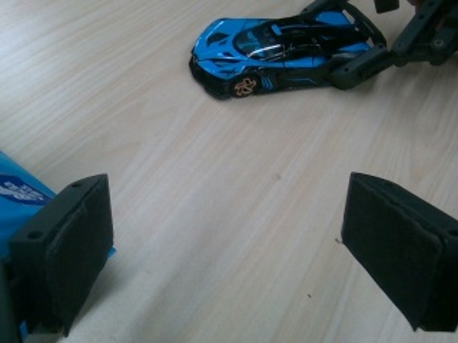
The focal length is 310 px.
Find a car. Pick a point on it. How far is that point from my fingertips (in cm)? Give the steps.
Where the fingertips would meet: pixel (224, 192), depth: about 11.4 cm
Car: pixel (256, 55), depth: about 23.2 cm
Ahead = object depth - fingertip depth = 23.2 - 11.4 = 11.8 cm
Right of the fingertips: about 3.5 cm
Down from the fingertips: about -9.5 cm
Straight-line distance = sqrt(ahead^2 + right^2 + down^2) = sqrt(11.8^2 + 3.5^2 + (-9.5)^2) = 15.5 cm
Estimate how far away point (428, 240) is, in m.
0.064
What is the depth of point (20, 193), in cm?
14.0
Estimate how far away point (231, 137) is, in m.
0.219
